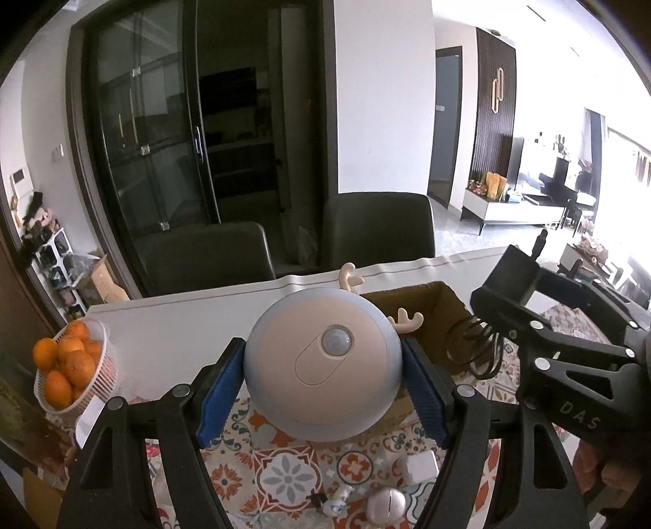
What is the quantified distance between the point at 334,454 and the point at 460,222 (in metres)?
2.89

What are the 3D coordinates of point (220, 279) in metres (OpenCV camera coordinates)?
(-0.265, 0.008, 0.614)

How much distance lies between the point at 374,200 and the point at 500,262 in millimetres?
680

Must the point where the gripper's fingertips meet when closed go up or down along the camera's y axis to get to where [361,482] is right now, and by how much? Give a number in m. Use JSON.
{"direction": "down", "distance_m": 0.242}

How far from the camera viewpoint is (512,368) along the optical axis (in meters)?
0.36

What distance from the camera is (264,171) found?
279.9 centimetres

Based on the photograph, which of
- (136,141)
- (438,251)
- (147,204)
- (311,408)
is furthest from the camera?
(438,251)

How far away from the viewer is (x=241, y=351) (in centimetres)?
10.3

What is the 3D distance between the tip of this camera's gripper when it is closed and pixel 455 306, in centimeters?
26.0

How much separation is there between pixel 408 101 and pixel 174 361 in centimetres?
153.6

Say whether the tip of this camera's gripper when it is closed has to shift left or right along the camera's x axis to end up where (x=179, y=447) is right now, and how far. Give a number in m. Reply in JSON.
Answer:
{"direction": "left", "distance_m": 0.038}

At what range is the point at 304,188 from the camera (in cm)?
152.3

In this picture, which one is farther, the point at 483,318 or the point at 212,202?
the point at 212,202

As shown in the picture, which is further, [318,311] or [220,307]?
[220,307]

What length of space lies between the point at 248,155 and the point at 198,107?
5.759 feet

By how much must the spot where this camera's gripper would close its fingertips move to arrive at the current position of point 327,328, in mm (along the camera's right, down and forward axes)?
(2, -14, -33)

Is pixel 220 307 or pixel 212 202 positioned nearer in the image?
pixel 220 307

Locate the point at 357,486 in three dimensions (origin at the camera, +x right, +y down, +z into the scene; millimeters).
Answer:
(47, 281, 246)

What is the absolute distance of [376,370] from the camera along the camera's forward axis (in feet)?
0.30

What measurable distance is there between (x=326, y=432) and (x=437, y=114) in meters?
4.09

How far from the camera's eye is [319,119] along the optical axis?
3.903 ft

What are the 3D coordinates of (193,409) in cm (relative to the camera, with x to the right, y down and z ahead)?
(-4.2, 4.3, 6.5)

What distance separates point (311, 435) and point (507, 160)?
11.147 ft

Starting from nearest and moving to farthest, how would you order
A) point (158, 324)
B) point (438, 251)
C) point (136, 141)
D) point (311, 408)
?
point (311, 408) → point (158, 324) → point (136, 141) → point (438, 251)

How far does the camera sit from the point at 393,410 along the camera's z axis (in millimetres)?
222

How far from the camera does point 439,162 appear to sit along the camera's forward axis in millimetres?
3193

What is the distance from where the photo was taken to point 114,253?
49.20 inches
